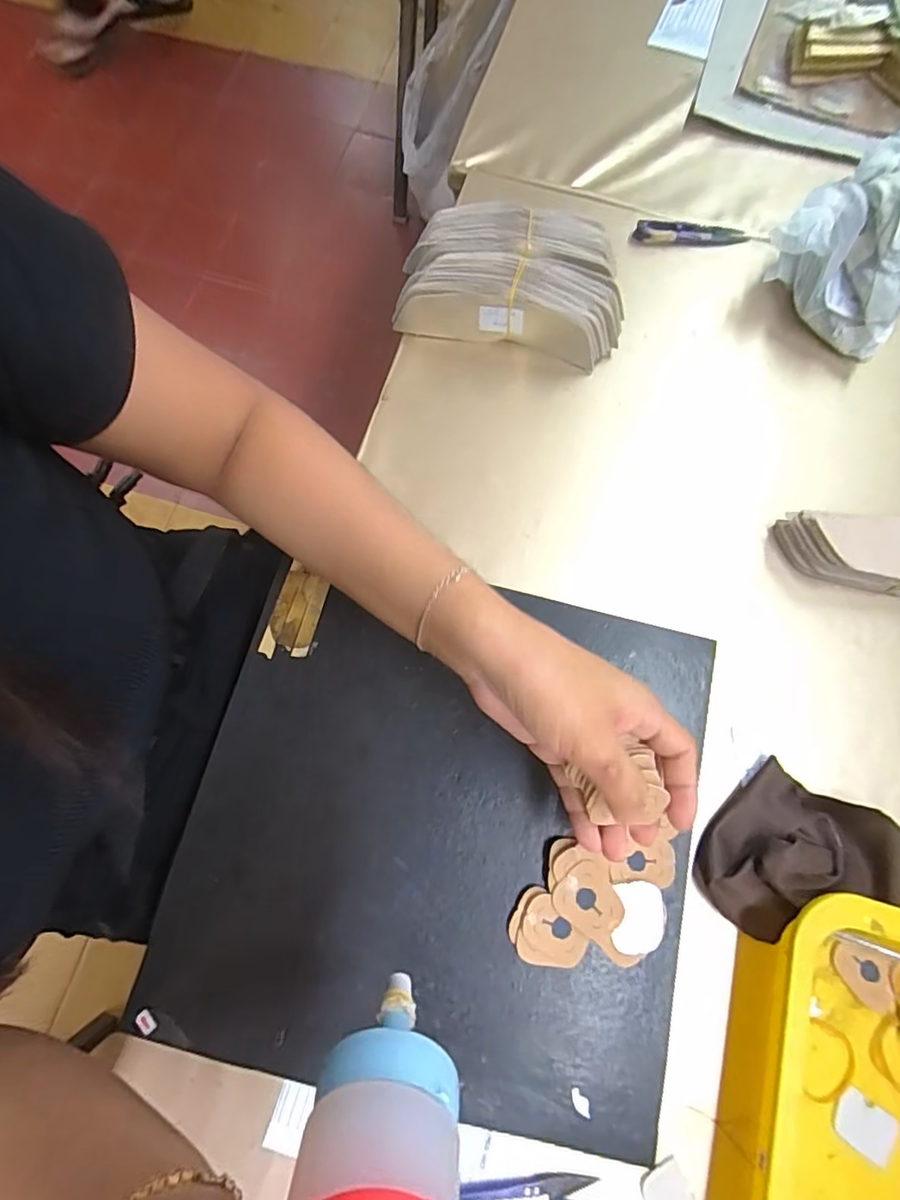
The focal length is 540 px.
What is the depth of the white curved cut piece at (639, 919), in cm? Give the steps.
Endpoints: (639, 881), (639, 959)
Actual size: about 4.6 cm
Apparent size = 959 - 881 = 78 px
Depth = focal length * actual size / apparent size = 540 * 4.6 / 78 = 31.8 cm
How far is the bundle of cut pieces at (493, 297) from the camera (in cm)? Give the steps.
Endpoints: (404, 264), (623, 310)
Actual size: about 18.4 cm
Apparent size = sqrt((623 - 404)^2 + (310 - 264)^2) = 224 px
Depth = focal length * actual size / apparent size = 540 * 18.4 / 224 = 44.4 cm
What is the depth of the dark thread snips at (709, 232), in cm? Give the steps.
Endpoints: (632, 231), (770, 239)
Actual size: about 12.5 cm
Apparent size = sqrt((770 - 632)^2 + (239 - 231)^2) = 138 px
Depth = focal length * actual size / apparent size = 540 * 12.5 / 138 = 48.9 cm
